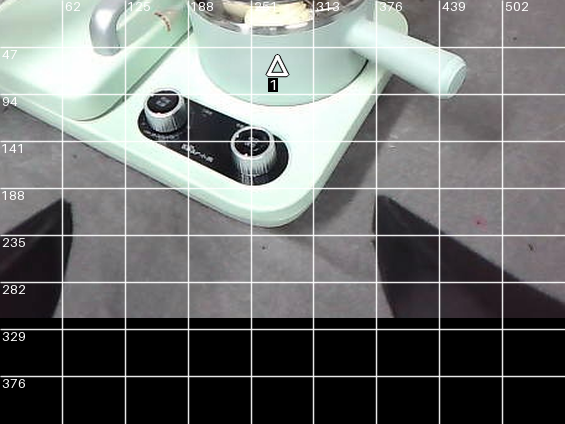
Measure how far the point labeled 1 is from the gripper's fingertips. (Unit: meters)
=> 0.306
